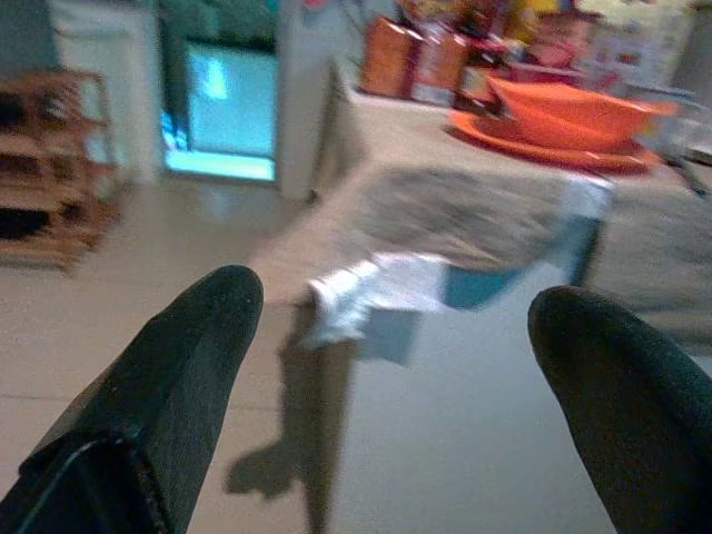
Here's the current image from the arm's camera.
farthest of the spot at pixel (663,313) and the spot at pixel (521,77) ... spot at pixel (521,77)
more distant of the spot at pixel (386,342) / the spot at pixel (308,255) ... spot at pixel (386,342)
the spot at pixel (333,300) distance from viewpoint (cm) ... 36.9
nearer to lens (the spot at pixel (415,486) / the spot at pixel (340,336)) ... spot at pixel (340,336)
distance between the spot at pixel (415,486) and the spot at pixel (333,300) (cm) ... 39.8
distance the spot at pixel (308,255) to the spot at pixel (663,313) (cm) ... 39.6
